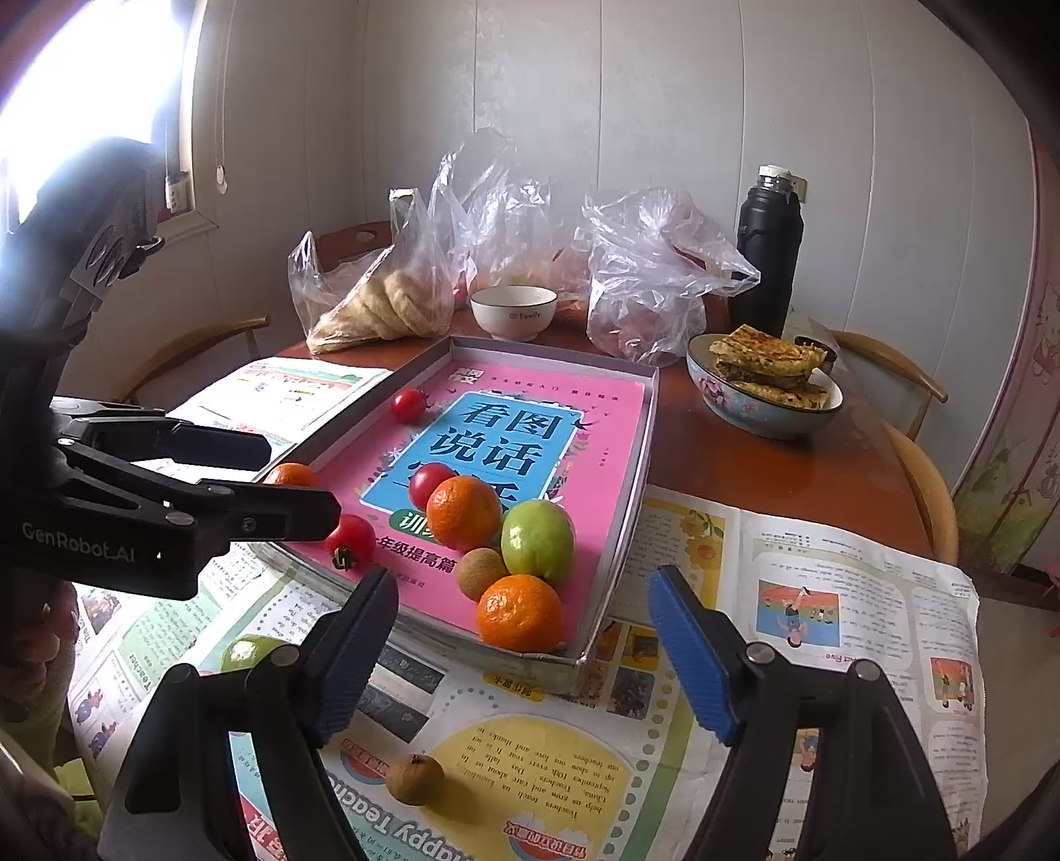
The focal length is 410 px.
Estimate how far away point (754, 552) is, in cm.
23.5
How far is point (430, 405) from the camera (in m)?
0.36
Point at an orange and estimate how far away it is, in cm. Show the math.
Pixel: (521, 611)
Edges: (477, 613), (562, 613)
Span in pixels = 562 - 477 = 85 px
Physical span: about 3.6 cm
Distance = focal length * physical span / span in pixels = 410 * 3.6 / 85 = 17.4 cm
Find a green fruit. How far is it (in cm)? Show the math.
Pixel: (538, 530)
Edges: (501, 538), (573, 544)
Span in pixels = sqrt((573 - 501)^2 + (544 - 538)^2) = 72 px
Physical span: about 3.5 cm
Distance = focal length * physical span / span in pixels = 410 * 3.5 / 72 = 19.9 cm
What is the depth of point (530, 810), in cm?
12.3
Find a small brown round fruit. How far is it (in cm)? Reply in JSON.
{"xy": [414, 778], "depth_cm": 11.7}
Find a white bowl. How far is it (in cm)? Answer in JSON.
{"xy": [509, 312], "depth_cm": 46.4}
